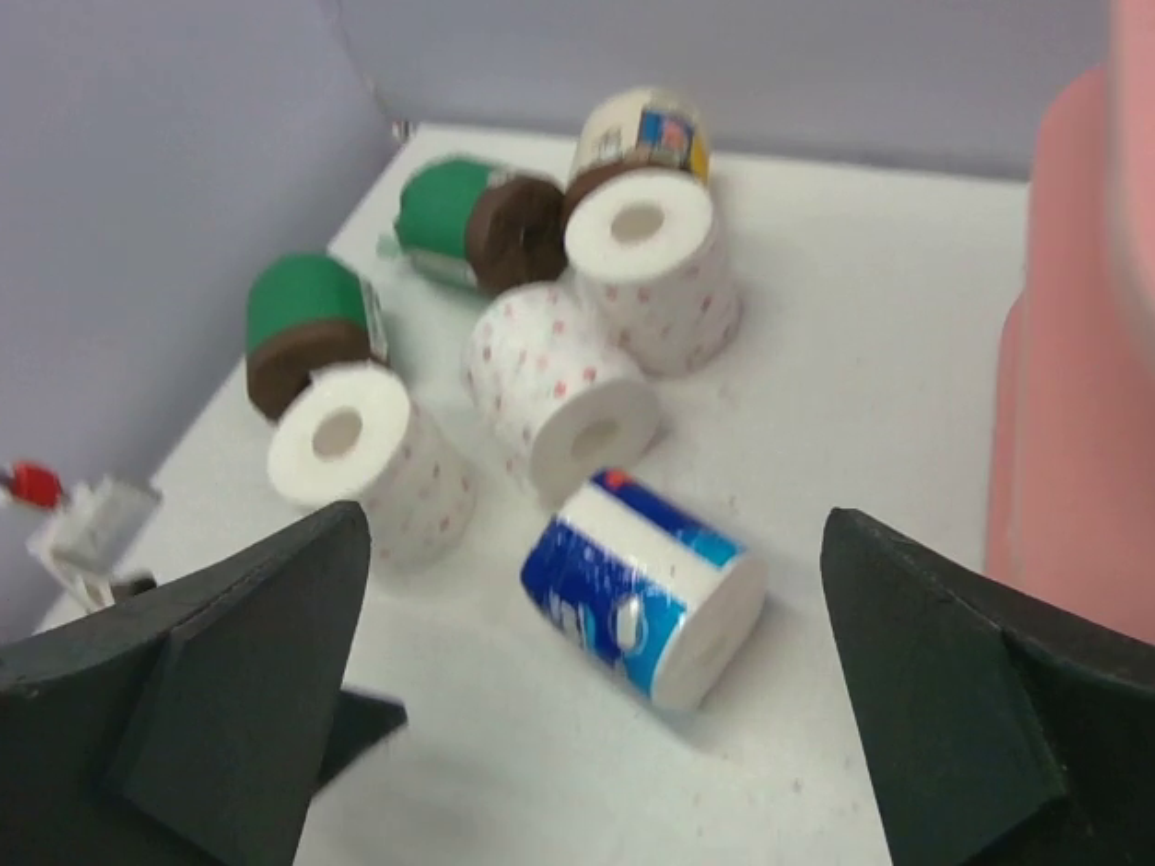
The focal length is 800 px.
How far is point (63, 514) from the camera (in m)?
0.324
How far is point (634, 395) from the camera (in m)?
0.553
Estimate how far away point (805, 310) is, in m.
0.640
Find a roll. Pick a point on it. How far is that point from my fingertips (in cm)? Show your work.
Where the fingertips would meet: at (591, 521), depth ≈ 14.9 cm
Roll: at (643, 581), depth ≈ 43.8 cm
Forward = object depth - fingertip depth = 43.8 - 14.9 = 28.9 cm
Right of the fingertips ≈ 2.3 cm
Down from the fingertips ≈ 6.8 cm
Straight-line distance = sqrt(forward^2 + right^2 + down^2) = sqrt(28.9^2 + 2.3^2 + 6.8^2) = 29.8 cm
